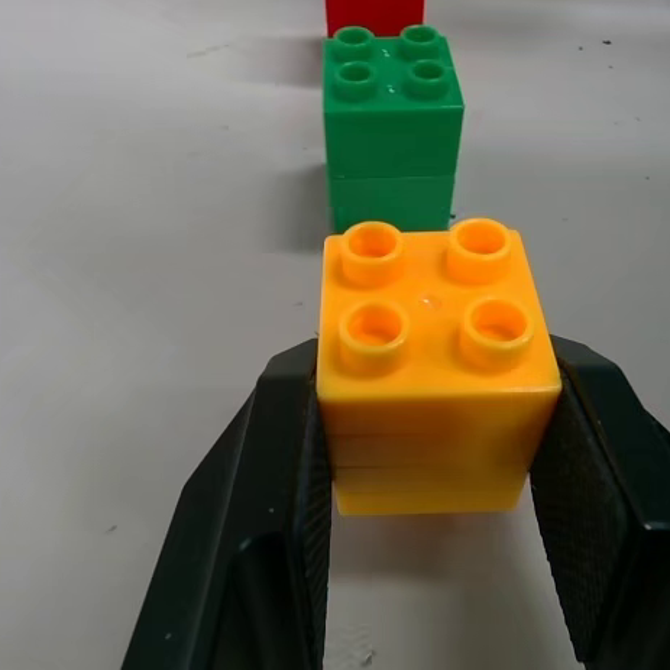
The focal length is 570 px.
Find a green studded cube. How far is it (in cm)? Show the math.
Position in the image: (392, 94)
Endpoints: (323, 104), (462, 99)
Size in the image = √((462 − 323)² + (104 − 99)²) = 139 px
True size ≈ 3.1 cm
Distance from the camera = focal length × true size ÷ size in the image = 570 × 3.1 ÷ 139 = 12.7 cm
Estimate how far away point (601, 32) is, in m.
0.22
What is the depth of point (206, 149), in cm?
17.2
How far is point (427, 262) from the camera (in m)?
0.09
